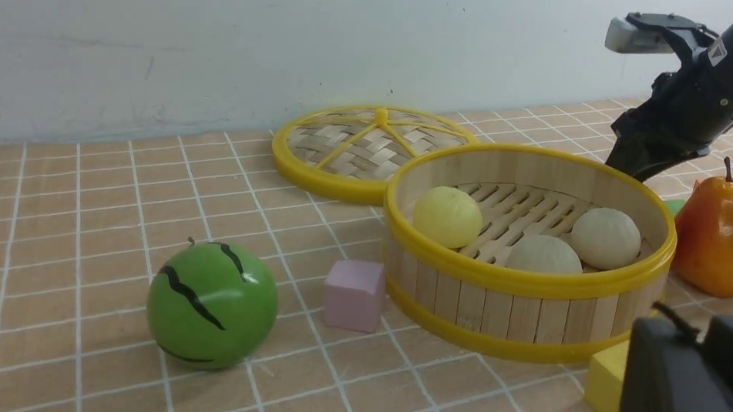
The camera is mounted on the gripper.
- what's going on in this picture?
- a bamboo steamer with a few round bun-like things in it sits on a brown checked surface with its woven lid behind it, a green striped ball-shaped fruit and a pink block nearby, and a black robot gripper at the right.
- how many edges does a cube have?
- twelve edges
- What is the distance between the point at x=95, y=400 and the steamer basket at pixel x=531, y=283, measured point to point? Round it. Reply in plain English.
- Approximately 27 centimetres.
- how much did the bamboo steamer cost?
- i can't tell its price from a photo.
